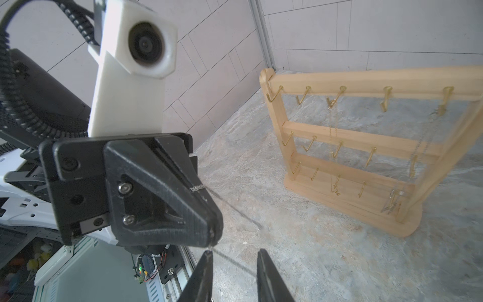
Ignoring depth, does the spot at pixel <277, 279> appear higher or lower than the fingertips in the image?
lower

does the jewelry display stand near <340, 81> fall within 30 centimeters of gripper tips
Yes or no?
yes

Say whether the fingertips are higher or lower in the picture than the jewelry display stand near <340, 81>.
lower

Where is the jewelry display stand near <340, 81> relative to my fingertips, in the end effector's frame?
right by 12.1 centimeters / up by 7.6 centimeters / forward by 15.0 centimeters

